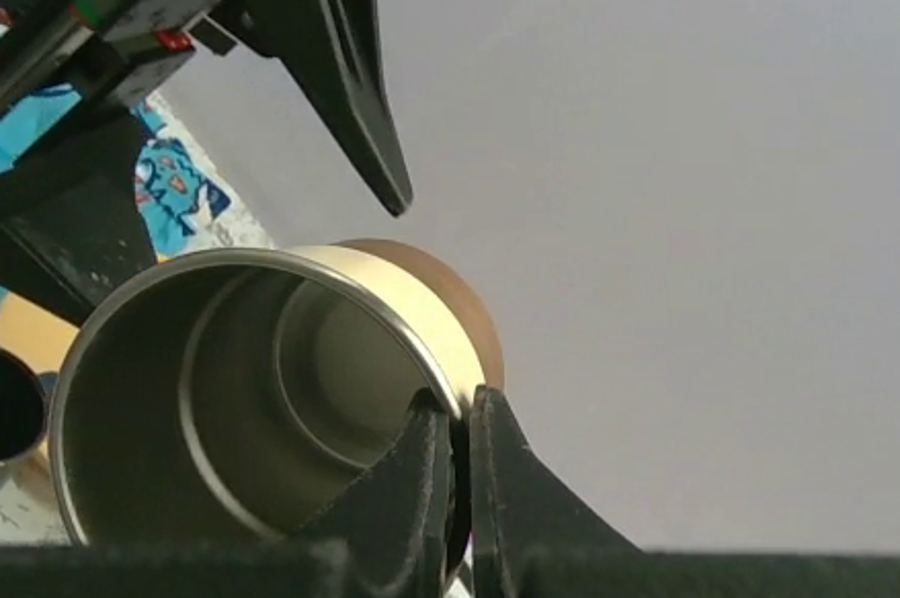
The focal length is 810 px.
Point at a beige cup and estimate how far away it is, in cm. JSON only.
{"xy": [234, 386], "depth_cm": 17.7}
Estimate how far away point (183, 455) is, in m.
0.17
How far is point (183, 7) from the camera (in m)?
0.23
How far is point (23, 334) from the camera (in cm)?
44.9
